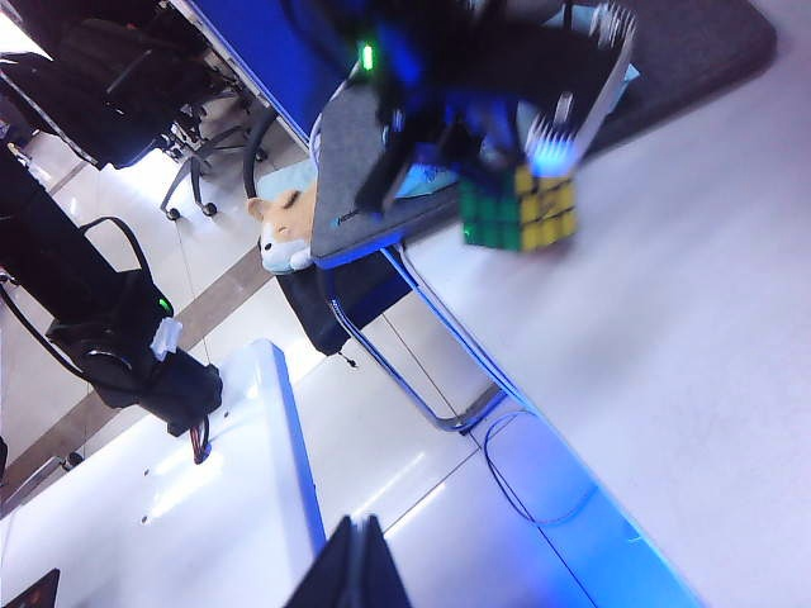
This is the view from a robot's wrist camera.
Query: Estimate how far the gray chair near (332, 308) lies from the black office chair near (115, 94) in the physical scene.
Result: around 73.7 inches
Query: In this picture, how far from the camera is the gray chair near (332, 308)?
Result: around 40.0 inches
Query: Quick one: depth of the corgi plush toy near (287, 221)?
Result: around 45.5 inches
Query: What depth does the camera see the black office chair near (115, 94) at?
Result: around 91.3 inches
